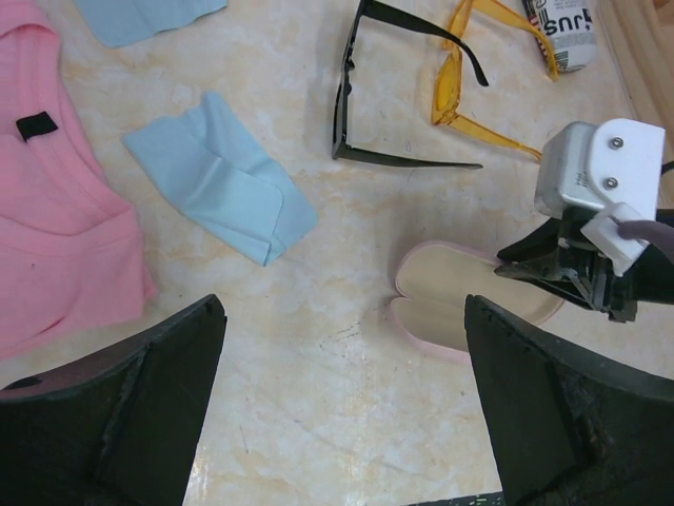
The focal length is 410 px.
Report the point-to-point distance between the sunglasses seen at (342, 105) and point (597, 455). [mm] A rough figure will do. 296 mm
Is the sunglasses seen at (342, 105) or point (597, 455) the nearer one? point (597, 455)
Identify the one closer to the camera: point (57, 454) or point (359, 173). point (57, 454)
Which is the far one, point (486, 131) or point (237, 469)? point (486, 131)
What distance separates point (212, 248) from the camera? [mm] A rough figure will do. 311 mm
What is the depth value of point (596, 294)? [mm] A rough figure will do. 221 mm
